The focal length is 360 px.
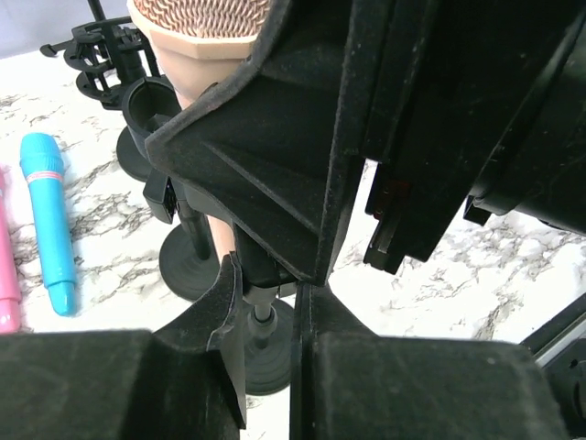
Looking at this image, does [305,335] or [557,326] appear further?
[557,326]

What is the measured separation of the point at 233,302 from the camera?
0.320ft

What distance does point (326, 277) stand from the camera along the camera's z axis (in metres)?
0.103

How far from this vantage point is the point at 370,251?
0.101 metres

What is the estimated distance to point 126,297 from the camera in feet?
1.371

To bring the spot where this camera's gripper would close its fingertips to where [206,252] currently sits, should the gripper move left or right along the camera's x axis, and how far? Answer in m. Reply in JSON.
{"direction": "left", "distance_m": 0.097}

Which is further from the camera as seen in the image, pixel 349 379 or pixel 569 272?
pixel 569 272

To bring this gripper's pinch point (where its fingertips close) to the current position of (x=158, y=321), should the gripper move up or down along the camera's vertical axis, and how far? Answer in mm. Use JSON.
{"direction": "down", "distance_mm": 93}

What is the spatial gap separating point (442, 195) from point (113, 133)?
533 mm

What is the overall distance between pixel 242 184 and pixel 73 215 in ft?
1.396

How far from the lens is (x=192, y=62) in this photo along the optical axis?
104 millimetres

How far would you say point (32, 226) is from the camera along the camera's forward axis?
1.432 feet

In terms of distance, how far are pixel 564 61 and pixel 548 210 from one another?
0.105ft

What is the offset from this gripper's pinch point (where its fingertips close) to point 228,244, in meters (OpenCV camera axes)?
(-0.028, -0.008, 0.036)

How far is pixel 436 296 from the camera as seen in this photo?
47.1 centimetres

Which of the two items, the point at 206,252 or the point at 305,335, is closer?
the point at 305,335

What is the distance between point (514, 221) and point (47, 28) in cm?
76.1

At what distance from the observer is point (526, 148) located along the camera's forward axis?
72 millimetres

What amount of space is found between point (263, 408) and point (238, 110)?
1.235ft

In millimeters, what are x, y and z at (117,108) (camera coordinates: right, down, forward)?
(-147, -95, 294)

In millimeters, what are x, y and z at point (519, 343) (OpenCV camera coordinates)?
(291, 154, 460)

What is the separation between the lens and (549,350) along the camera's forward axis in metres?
0.464

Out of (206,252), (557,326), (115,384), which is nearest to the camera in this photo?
(115,384)

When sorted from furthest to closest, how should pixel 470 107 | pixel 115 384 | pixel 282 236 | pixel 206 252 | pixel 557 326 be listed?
pixel 557 326
pixel 206 252
pixel 282 236
pixel 470 107
pixel 115 384

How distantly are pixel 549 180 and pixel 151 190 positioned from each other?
0.209 meters

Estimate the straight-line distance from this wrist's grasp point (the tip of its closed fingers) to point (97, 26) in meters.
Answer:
0.279

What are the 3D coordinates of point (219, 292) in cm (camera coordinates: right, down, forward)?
(-2.2, 1.9, 10.2)
